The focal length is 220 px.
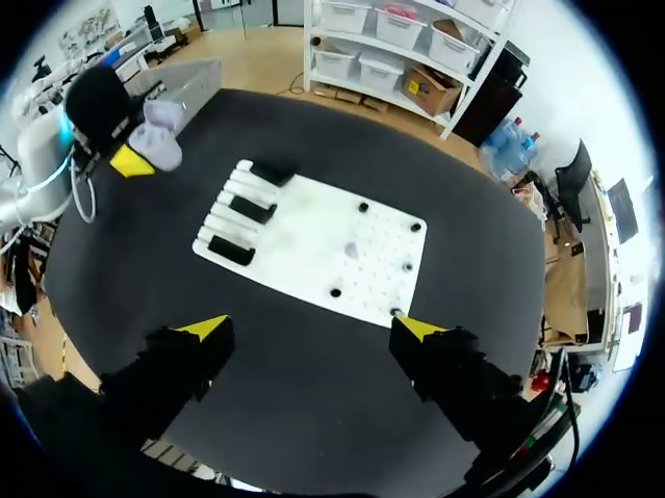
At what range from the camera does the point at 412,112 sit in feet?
4.755

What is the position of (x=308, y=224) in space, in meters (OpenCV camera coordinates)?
(-0.031, -0.032, 0.281)

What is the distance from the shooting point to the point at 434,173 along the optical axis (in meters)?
0.340

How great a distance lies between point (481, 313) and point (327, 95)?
1.695 meters

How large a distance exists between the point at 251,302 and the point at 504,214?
18.57 inches

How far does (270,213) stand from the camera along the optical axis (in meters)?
0.249

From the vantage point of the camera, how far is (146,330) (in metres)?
0.215

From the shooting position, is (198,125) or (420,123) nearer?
(198,125)

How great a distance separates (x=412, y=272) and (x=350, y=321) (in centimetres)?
10.4

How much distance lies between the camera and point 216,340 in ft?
0.269

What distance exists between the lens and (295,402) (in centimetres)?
22.2

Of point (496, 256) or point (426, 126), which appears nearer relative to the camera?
point (496, 256)

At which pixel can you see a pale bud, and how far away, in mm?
[352, 251], 247 mm

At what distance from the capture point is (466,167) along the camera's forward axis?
0.357 meters

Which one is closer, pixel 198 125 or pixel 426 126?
pixel 198 125

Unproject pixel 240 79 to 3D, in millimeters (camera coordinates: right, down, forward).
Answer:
(-796, -1522, 1407)

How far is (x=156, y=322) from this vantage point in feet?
0.729

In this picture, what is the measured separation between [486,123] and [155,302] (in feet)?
6.640
